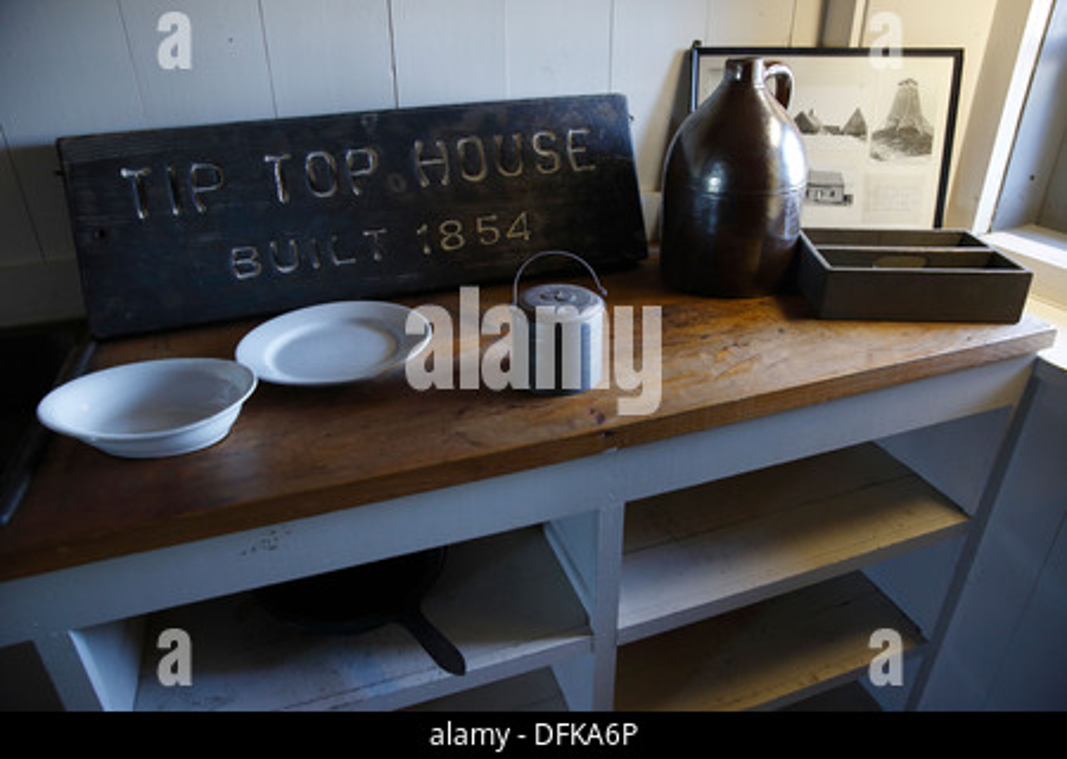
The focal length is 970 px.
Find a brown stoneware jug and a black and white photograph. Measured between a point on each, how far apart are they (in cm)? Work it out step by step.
Brown stoneware jug: pixel (733, 188), depth ≈ 127.2 cm
Black and white photograph: pixel (864, 129), depth ≈ 156.1 cm
Offset across the image ≈ 31.0 cm
Depth offset = 156.1 − 127.2 = 28.9 cm
Distance = √(offset across the image² + depth offset²) = √(31.0² + 28.9²) = 42.4 cm
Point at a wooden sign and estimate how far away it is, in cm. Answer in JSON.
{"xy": [342, 205], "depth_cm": 129.2}
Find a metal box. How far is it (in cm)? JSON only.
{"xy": [909, 276], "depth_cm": 126.0}
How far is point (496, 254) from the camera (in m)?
1.38
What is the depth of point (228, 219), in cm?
124.6
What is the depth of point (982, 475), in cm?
142.8
